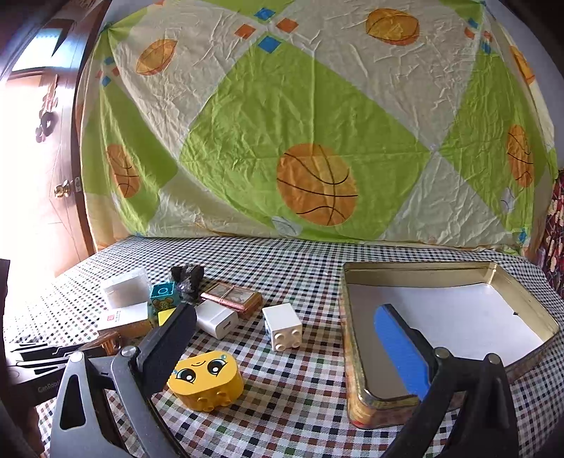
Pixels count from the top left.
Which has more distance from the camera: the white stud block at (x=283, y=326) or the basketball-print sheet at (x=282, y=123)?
The basketball-print sheet is further away.

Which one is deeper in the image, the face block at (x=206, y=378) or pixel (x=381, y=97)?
Farther: pixel (x=381, y=97)

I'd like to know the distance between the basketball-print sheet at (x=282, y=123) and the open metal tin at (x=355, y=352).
About 381 mm.

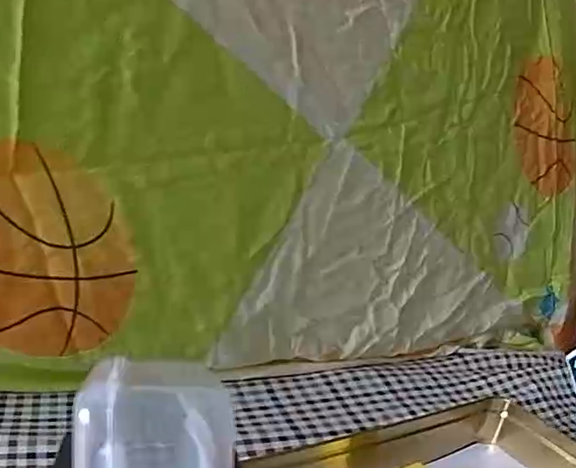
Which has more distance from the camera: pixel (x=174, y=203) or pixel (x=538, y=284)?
Pixel (x=538, y=284) is further away.

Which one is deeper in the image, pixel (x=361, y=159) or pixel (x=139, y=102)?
Farther: pixel (x=361, y=159)

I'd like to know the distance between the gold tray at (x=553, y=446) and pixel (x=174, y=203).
About 329 mm.

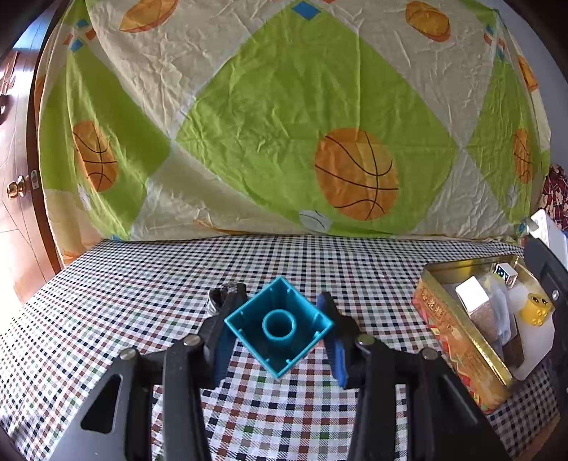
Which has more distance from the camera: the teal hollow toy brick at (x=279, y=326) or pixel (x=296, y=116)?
Pixel (x=296, y=116) is further away.

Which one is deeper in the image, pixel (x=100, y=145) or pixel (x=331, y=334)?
Farther: pixel (x=100, y=145)

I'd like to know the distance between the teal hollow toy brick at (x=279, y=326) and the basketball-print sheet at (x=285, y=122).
About 306 mm.

